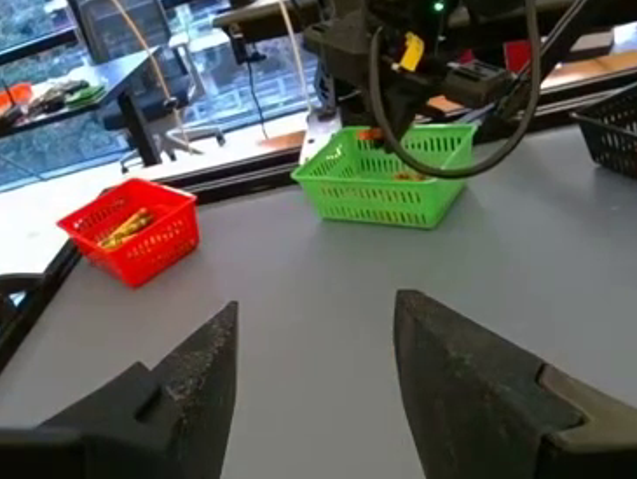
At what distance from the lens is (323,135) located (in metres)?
0.73

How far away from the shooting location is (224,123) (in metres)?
3.35

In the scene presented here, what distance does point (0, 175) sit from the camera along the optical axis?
11.001ft

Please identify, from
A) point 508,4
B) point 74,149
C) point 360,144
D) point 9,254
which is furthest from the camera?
point 74,149

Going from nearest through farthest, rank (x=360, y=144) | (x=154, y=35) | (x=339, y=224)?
(x=339, y=224)
(x=360, y=144)
(x=154, y=35)

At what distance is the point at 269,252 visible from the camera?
561mm

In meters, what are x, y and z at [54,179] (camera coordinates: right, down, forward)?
(-1.679, -0.382, 3.415)

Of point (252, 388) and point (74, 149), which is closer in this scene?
point (252, 388)

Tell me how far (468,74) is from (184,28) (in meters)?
3.04

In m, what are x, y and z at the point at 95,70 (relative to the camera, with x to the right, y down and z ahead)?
(-0.973, -0.734, 2.339)

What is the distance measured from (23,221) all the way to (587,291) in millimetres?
3309

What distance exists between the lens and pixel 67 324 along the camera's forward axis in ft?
1.76

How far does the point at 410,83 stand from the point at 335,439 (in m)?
0.27

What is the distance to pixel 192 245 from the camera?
0.60 meters

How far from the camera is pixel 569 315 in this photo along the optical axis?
39.8cm

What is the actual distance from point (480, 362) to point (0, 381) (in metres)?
0.52

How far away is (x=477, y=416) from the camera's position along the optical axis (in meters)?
0.07

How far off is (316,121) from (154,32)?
2666 millimetres

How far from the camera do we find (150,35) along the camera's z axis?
3.08 meters

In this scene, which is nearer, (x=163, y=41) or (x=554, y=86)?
(x=554, y=86)

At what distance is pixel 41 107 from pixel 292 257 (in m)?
1.74

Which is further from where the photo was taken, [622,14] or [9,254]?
[9,254]

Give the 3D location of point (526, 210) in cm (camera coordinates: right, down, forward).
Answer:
(17.8, -2.6, 51.3)
